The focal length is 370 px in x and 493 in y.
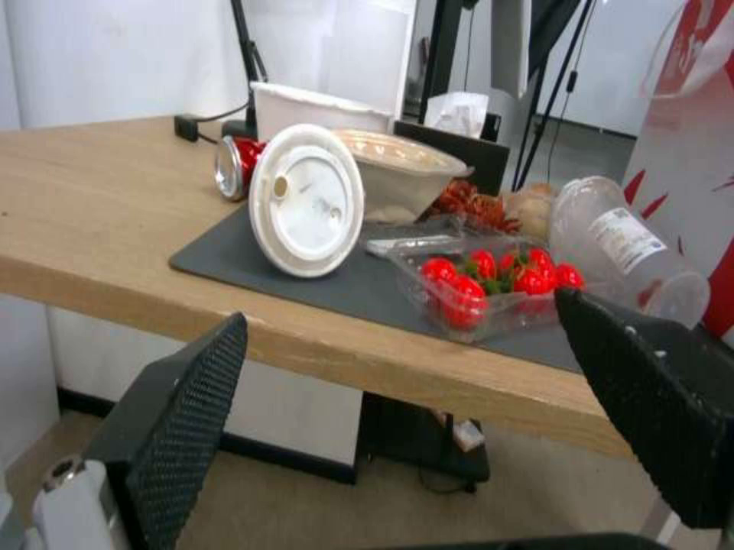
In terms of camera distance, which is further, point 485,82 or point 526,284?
point 485,82

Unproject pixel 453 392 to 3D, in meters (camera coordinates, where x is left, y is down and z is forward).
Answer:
(-0.051, 0.050, 0.225)

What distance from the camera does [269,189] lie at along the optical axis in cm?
25.6

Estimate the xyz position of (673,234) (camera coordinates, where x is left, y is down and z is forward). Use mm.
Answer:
(-326, -39, 397)

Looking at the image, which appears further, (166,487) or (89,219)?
(89,219)

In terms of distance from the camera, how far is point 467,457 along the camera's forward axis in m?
1.140

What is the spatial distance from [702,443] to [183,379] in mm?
105

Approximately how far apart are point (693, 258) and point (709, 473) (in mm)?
402

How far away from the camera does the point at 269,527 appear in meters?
0.935

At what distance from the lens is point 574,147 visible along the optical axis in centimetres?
265.5

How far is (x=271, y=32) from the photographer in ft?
2.482

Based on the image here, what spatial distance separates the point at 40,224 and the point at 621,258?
0.472 meters

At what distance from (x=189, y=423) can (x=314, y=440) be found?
1024 mm

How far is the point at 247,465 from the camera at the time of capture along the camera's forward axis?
1058 mm

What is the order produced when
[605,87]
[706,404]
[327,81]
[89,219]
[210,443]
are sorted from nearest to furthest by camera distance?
1. [706,404]
2. [210,443]
3. [89,219]
4. [327,81]
5. [605,87]

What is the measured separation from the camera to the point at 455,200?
48.3 cm

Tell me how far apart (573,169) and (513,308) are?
9.454ft

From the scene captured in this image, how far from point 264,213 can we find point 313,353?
0.085 m

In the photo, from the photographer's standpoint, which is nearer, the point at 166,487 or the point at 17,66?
the point at 166,487

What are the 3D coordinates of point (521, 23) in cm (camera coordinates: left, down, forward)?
(-45.7, -58.5, 110.7)

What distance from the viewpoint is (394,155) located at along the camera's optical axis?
18.76 inches

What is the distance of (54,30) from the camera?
2.614ft

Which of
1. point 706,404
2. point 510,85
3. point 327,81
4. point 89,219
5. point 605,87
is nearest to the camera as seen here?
point 706,404
